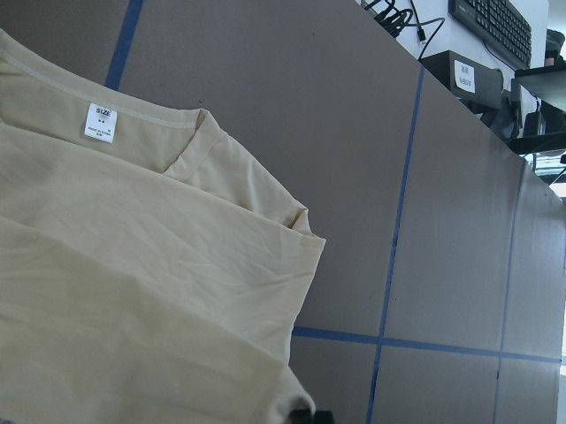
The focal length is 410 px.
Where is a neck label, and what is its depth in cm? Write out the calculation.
Position in the image: (102, 122)
Edge pixels: (97, 138), (103, 108)
Size in the image = √((103 - 97)² + (138 - 108)²) = 31 px
Actual size ≈ 2.4 cm
Depth = focal length · actual size / size in the image = 410 · 2.4 / 31 = 31.7 cm
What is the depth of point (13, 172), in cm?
26.6
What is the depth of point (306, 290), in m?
0.420
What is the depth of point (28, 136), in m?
0.273
